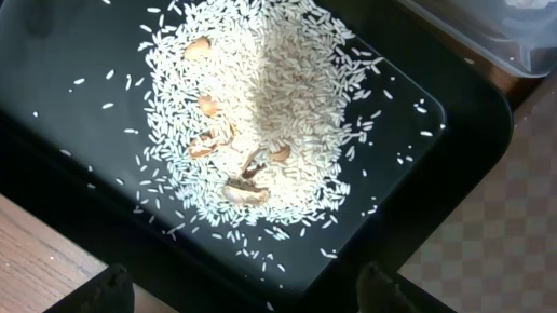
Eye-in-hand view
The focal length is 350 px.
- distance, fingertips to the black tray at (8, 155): 17.4 centimetres.
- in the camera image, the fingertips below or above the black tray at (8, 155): Below.
